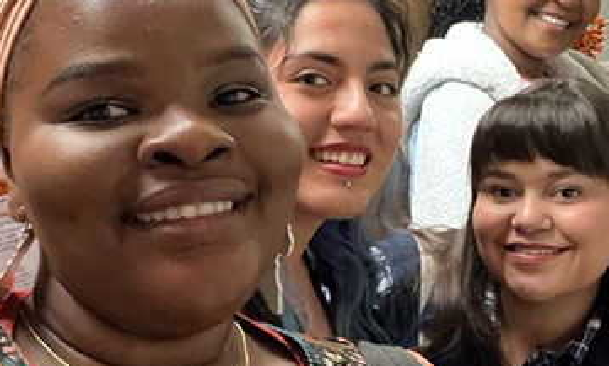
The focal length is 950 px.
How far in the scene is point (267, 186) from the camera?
2.00 feet

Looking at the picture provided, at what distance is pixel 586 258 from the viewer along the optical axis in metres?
1.24

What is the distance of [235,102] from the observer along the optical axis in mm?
609

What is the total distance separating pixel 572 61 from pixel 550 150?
60 cm

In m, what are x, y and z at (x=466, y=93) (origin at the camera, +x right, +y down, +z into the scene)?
(0.27, -0.15, 1.58)

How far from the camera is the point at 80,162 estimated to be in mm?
557

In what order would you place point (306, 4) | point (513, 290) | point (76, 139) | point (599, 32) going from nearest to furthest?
point (76, 139) → point (306, 4) → point (513, 290) → point (599, 32)

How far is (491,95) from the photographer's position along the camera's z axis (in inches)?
62.7

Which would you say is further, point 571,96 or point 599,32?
point 599,32

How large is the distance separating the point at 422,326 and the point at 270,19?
19.5 inches

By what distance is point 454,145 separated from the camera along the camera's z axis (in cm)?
153

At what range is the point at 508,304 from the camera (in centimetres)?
132

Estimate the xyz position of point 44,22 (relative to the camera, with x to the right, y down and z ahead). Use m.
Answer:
(-0.15, -0.09, 0.59)

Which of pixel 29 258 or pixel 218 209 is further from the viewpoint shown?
pixel 29 258

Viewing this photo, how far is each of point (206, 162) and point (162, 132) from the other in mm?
31

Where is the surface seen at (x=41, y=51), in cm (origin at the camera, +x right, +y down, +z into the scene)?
(-15, -7, 59)

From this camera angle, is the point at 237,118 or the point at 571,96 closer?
the point at 237,118

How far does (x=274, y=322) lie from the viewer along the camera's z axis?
3.43 ft

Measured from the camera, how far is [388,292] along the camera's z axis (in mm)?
1321

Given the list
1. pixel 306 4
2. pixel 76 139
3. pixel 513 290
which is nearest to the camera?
pixel 76 139

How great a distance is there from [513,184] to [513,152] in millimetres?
46

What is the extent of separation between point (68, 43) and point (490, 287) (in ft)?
2.90

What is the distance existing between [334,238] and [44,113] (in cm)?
70
